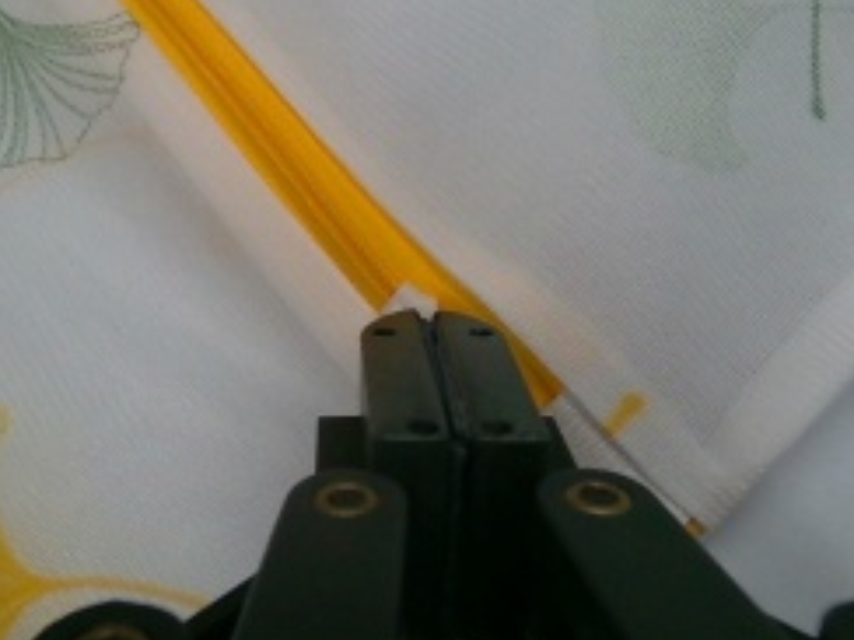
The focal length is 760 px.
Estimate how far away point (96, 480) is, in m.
0.13
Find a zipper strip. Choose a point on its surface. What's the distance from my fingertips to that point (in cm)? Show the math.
Where the fingertips would meet: at (422, 380), depth ≈ 11.2 cm
Zipper strip: at (271, 141), depth ≈ 13.7 cm
Ahead = object depth - fingertip depth = 13.7 - 11.2 = 2.5 cm
Right of the fingertips ≈ -2.5 cm
Down from the fingertips ≈ -4.1 cm
Straight-line distance = √(ahead² + right² + down²) = √(2.5² + (-2.5)² + (-4.1)²) = 5.4 cm
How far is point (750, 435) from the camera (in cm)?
11.9
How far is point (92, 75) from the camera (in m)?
0.14
